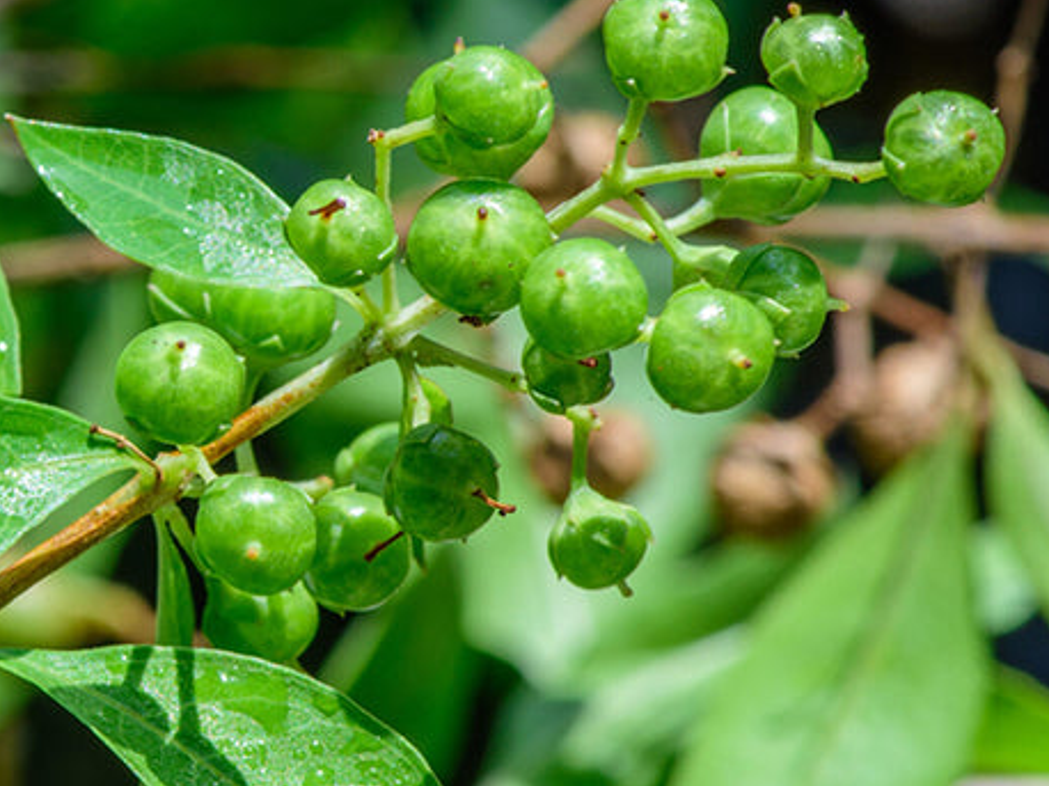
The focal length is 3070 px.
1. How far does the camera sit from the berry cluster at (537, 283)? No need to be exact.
5 inches
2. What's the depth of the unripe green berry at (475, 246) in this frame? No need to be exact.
5 inches
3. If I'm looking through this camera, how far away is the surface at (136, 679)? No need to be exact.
5 inches
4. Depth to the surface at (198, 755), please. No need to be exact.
5 inches
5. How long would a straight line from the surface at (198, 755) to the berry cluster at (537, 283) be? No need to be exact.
1 inch
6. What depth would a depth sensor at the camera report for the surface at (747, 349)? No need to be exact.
5 inches
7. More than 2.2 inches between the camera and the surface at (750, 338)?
yes
